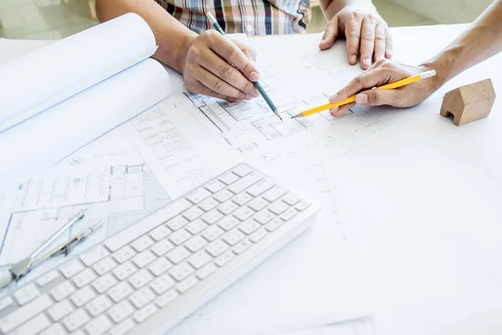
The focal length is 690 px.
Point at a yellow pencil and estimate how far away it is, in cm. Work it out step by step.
Position in the image: (353, 98)
Endpoints: (291, 116), (435, 71)
Size in pixels = sqrt((435 - 291)**2 + (116 - 71)**2) = 151 px
Physical size ~ 16.8 cm
Distance from the camera = focal length * physical size / size in pixels = 690 * 16.8 / 151 = 76.8 cm
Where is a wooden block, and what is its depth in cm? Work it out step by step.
Position in the image: (469, 102)
Endpoints: (441, 114), (494, 90)
Size in pixels = sqrt((494 - 441)**2 + (114 - 90)**2) = 58 px
Physical size ~ 6.3 cm
Distance from the camera = focal length * physical size / size in pixels = 690 * 6.3 / 58 = 74.9 cm
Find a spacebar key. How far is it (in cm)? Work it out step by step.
Position in the image: (147, 224)
Endpoints: (107, 247), (188, 201)
Size in pixels = sqrt((188 - 107)**2 + (247 - 201)**2) = 93 px
Physical size ~ 8.1 cm
Distance from the camera = focal length * physical size / size in pixels = 690 * 8.1 / 93 = 60.1 cm
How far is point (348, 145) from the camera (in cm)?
71.6
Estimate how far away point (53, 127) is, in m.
0.68
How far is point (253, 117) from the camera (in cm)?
75.9
